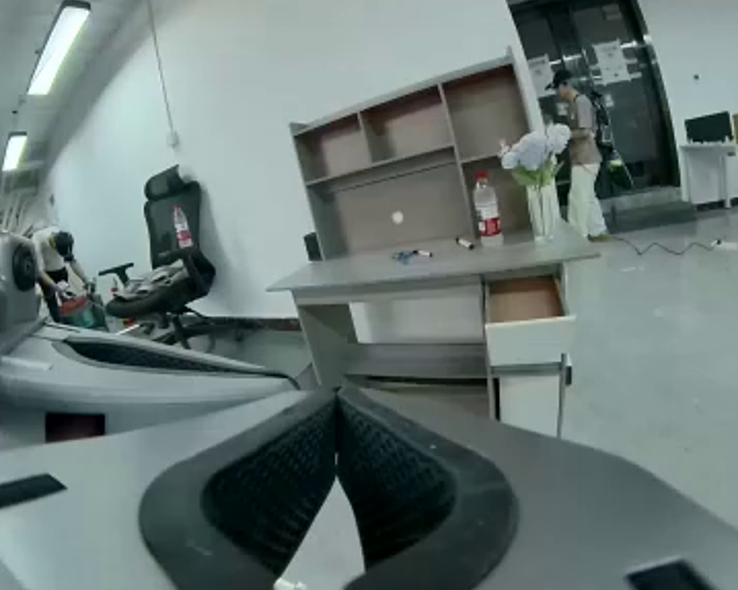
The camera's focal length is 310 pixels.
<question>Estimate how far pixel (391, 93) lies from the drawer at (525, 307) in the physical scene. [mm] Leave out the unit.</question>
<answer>811</answer>
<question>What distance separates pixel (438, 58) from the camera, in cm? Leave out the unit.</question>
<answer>92.7</answer>
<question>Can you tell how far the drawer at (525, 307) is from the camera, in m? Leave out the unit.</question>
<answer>0.787</answer>
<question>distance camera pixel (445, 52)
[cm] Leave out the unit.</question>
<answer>91.0</answer>
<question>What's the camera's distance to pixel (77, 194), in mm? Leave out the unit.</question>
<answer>2460</answer>
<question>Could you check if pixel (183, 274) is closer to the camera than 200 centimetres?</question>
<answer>Yes.</answer>
